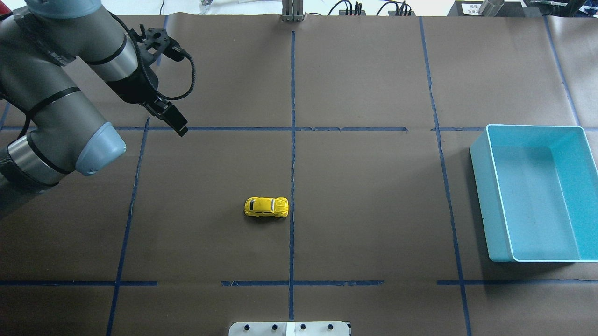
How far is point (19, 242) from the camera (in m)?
0.777
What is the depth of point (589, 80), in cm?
96.5
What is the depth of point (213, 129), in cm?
89.4
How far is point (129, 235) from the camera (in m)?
0.791
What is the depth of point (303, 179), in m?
0.847
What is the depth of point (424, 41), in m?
1.013
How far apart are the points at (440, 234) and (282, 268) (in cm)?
39.0
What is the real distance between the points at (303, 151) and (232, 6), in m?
0.682
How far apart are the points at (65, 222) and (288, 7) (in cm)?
84.3
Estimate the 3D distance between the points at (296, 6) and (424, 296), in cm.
86.2
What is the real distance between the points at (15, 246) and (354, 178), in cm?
83.2
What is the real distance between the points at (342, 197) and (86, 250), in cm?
63.0
